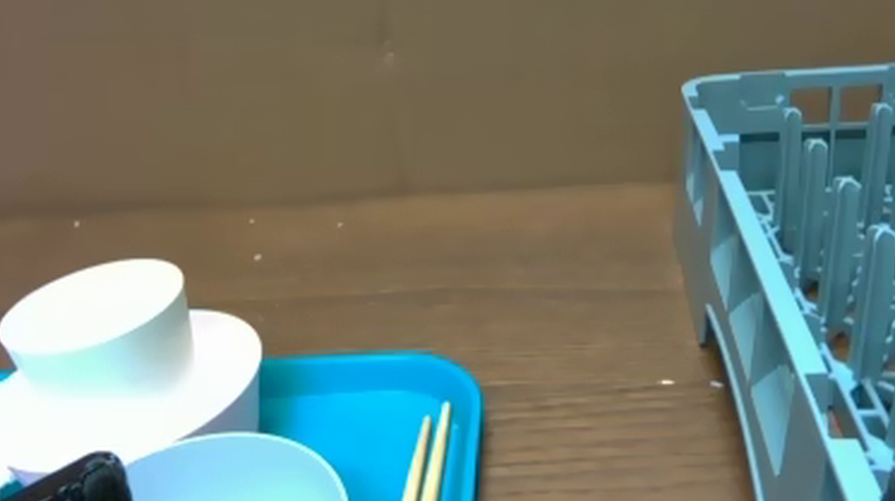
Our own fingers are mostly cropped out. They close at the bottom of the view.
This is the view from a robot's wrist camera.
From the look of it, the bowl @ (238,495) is 31.2 cm from the camera.
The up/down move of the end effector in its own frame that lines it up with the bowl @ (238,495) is 16.2 cm down.
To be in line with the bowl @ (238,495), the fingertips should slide 10.7 cm left.
